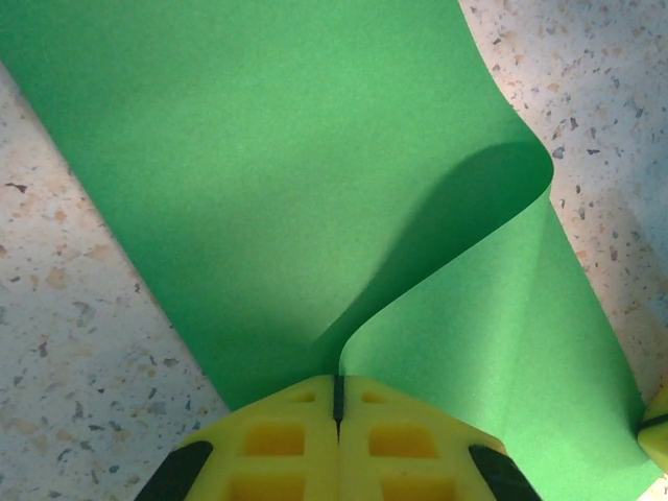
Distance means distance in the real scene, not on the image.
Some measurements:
Point (644, 336) lies at a distance from point (541, 23) of about 9.6 centimetres.
Looking through the camera, point (502, 235) is about 10.0 centimetres away.
The camera sees point (541, 23) at a depth of 10.9 centimetres.
Point (651, 114) lies at roughly 12.0 centimetres from the camera.
